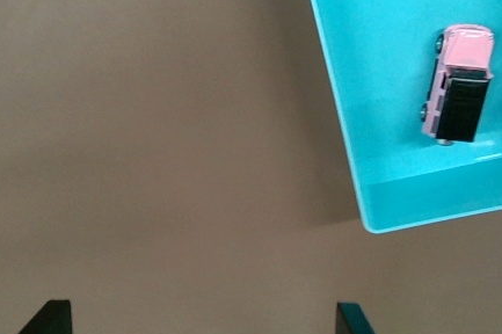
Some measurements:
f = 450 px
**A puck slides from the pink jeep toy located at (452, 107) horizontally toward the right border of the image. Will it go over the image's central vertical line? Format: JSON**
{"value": "no"}

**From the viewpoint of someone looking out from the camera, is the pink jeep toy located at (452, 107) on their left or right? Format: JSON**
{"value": "right"}

